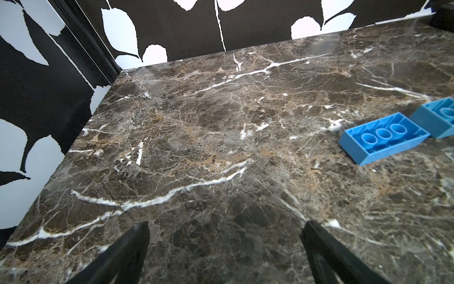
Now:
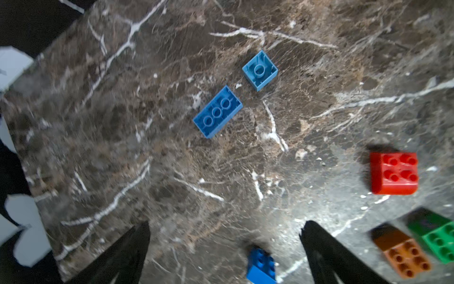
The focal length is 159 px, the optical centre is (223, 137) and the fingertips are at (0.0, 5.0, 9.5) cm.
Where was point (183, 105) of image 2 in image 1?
[314, 124]
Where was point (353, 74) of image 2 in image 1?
out of view
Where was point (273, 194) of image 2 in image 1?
out of view
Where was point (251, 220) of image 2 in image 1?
out of view
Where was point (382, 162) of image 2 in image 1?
out of view
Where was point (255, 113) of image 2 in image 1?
[433, 162]
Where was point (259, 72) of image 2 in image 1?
[449, 114]
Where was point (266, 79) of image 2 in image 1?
out of view
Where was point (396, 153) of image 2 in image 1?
out of view
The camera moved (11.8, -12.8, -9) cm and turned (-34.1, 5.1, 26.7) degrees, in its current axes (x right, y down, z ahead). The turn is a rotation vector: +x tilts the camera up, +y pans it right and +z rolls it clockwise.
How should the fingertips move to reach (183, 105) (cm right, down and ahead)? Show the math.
In image 1: (314, 124)
Lens distortion: small
Without the rotation = (314, 124) rotated by (34.1, -5.1, -26.7) degrees = (279, -40)
Shift in y = -40 - 105 = -145 px
Pixels from centre = -40 - 137 = -177 px
Depth = (focal length * move down - pixels from centre * move ahead) / shift = (159 * (-12.8) - (-177) * (-9)) / (-145) = (-2035.2 - 1593) / (-145) = -3628.2 / (-145) = 25.0 cm
Right of the camera ~ -6.3 cm
Down from the camera ~ -4.7 cm
Offset = (right, down, depth) - fingertips = (-6.3, -4.7, 25.0) - (0.0, 5.0, 9.5) = (-6.3, -9.7, 15.5) cm
Is that point where the fingertips would close? no
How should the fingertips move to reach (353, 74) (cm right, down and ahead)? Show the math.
In image 1: out of view, so can't triangulate
Depth ~ 19.5 cm
Right of the camera ~ 16.0 cm
Down from the camera ~ -7.2 cm
Offset = (right, down, depth) - fingertips = (16.0, -7.2, 19.5) - (0.0, 5.0, 9.5) = (16.0, -12.2, 10.0) cm
Is that point where the fingertips would close? no
